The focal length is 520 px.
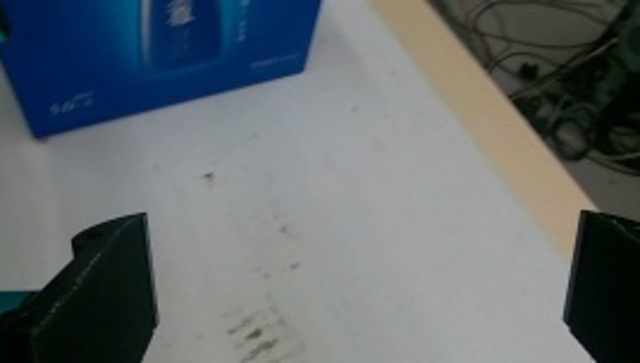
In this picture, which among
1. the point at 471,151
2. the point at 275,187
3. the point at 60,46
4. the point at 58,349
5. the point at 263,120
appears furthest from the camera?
the point at 471,151

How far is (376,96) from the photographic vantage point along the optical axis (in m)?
0.51

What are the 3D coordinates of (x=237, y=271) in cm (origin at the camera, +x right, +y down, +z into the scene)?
(-6.1, 6.7, 38.1)

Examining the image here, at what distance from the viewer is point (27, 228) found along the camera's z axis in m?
0.37

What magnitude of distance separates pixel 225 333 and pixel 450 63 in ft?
1.23

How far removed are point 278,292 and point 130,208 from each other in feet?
0.43

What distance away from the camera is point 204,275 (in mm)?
375

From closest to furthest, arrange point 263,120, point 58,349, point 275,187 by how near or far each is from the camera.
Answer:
point 58,349, point 275,187, point 263,120

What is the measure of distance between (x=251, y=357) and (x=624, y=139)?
165.1 centimetres

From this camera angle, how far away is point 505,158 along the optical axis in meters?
0.51

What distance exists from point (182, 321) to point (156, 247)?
6.1cm

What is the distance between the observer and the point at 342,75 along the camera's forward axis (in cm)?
51.7

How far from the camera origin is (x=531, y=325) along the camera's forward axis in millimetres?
406

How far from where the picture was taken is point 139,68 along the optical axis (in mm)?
403

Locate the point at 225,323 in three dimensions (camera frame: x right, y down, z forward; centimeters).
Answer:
(-6.6, 10.0, 35.8)

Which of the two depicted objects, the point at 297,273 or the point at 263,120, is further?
the point at 263,120

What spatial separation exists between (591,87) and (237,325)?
157.4 cm

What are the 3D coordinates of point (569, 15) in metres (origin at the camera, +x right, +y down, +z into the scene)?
(0.910, -0.605, 1.949)

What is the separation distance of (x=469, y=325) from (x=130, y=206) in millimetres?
275

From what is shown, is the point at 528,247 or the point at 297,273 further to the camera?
the point at 528,247

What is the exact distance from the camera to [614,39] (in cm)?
151.0

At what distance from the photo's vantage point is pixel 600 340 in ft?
0.30

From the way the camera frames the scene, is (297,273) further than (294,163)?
No
